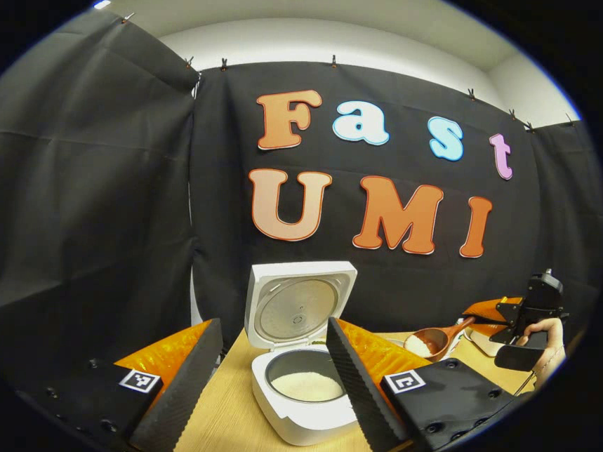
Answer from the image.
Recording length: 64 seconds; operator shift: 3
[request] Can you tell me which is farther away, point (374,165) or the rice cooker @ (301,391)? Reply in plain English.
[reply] Between point (374,165) and the rice cooker @ (301,391), the one lying at greater depth is point (374,165).
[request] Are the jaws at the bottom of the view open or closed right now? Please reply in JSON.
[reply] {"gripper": "open"}
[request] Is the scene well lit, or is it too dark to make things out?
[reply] Well lit
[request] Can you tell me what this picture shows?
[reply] A fisheye view past two gripper jaws shows an open white appliance with white grains inside on a wooden table, in front of a black curtain decorated with colourful letters, with a hand holding a device at the right.
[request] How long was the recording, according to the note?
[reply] The recording was 64 seconds long.
